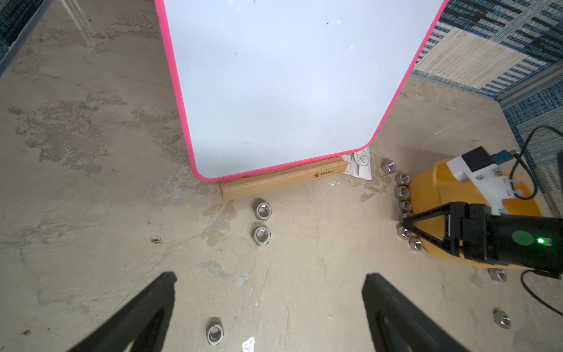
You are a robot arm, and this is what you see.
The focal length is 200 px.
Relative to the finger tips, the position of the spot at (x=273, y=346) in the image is lower.
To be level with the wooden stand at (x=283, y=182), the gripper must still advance 16.7 centimetres.
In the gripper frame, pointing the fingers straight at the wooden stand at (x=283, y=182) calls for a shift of 1.2 centimetres right and 4.4 centimetres down.
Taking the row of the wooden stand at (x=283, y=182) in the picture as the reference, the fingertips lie below it.
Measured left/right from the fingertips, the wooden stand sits 1.2 centimetres right.
